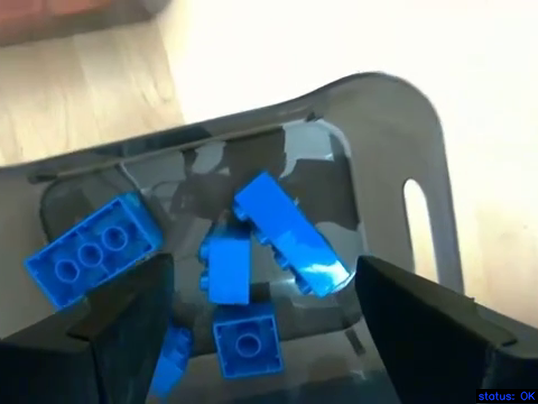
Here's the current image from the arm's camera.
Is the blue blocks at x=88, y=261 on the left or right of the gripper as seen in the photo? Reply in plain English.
Left, I think.
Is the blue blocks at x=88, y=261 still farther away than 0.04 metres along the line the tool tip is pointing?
Yes
